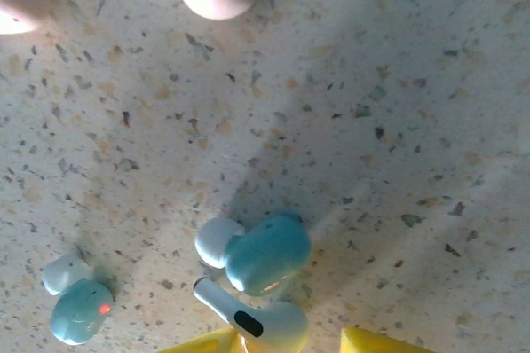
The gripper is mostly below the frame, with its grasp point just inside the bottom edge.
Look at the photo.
(1) How far does the pale blue earbud located at <262, 253> lie from the point of view of this shot? Answer in a sentence.
Solution: Relative to the camera, the pale blue earbud located at <262, 253> sits at a depth of 7.8 cm.
(2) How far does the white earbud located at <262, 330> lie from the point of view of this shot? Answer in a sentence.
Solution: Relative to the camera, the white earbud located at <262, 330> sits at a depth of 8.3 cm.
(3) wrist camera: gripper needs up or down to point at the white earbud located at <262, 330>? Answer in a sentence.
Solution: To be aimed dead at the white earbud located at <262, 330>, I should move in my camera view up.
